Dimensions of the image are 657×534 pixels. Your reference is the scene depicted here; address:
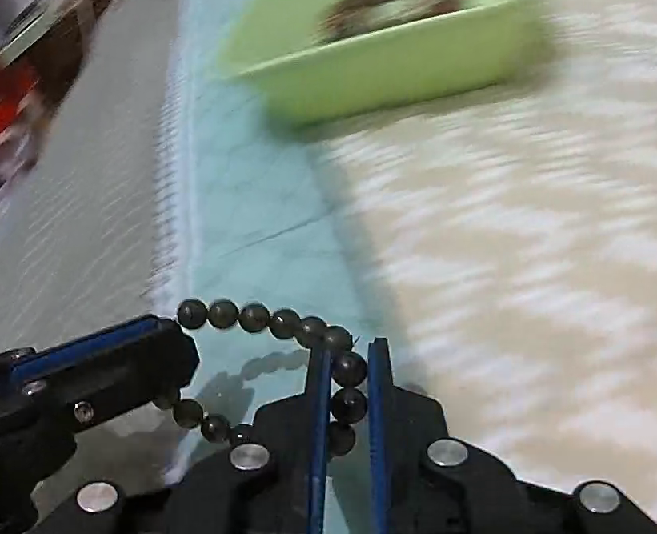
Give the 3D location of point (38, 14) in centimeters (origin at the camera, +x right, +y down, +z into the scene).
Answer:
(-81.7, -68.4, 106.5)

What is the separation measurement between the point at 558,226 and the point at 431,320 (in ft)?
0.18

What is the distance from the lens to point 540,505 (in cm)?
7.1

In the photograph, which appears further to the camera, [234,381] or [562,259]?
[234,381]

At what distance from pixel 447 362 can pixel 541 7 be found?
21.8 cm

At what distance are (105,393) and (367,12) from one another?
0.29m

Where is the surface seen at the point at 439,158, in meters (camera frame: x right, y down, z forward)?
(0.046, -0.045, 0.199)

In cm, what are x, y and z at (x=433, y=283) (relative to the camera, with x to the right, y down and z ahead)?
(3.5, 0.6, 16.4)

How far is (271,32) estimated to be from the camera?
0.970 ft

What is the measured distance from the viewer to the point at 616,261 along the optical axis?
0.14 meters

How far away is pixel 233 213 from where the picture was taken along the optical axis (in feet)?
0.77

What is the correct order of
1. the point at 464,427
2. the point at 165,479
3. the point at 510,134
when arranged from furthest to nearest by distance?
1. the point at 510,134
2. the point at 165,479
3. the point at 464,427

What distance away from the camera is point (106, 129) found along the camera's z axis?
36.4 centimetres

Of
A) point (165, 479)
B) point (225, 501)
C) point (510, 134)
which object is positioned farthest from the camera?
point (510, 134)

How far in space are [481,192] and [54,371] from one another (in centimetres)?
15.4

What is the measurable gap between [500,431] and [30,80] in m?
1.62

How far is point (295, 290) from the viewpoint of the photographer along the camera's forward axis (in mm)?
189

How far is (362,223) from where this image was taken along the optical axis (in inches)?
7.75

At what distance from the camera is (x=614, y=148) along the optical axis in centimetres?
16.4

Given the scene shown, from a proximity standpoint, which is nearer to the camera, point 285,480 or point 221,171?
point 285,480

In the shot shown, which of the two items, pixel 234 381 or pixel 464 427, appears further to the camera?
pixel 234 381

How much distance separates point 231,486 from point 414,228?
0.424 feet

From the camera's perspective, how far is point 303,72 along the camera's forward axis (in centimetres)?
21.6
